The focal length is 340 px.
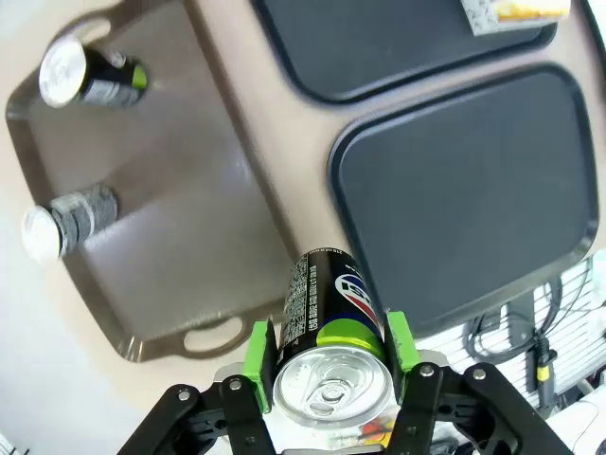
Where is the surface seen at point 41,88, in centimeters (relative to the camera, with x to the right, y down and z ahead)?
(-21.3, -11.7, 20.2)

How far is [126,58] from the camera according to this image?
0.26 meters

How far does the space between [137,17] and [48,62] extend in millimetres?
131

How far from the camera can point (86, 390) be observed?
46.5 centimetres

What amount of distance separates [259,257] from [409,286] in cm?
17.5

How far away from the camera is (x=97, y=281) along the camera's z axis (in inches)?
15.23

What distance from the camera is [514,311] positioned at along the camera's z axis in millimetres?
556

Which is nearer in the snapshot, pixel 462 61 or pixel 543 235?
pixel 462 61

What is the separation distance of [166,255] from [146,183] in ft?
0.28

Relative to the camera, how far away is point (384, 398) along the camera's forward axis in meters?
0.13

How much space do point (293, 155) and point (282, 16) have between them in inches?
5.67

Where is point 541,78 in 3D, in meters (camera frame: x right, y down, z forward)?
(0.276, -0.179, 0.301)

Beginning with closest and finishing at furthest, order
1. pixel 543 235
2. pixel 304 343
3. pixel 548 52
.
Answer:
pixel 304 343
pixel 548 52
pixel 543 235

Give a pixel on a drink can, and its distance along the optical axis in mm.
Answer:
[328,293], 162 mm

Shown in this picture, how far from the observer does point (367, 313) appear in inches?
6.05

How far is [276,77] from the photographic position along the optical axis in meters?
0.31

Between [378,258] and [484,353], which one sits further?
[484,353]

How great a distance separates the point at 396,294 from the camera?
0.39m
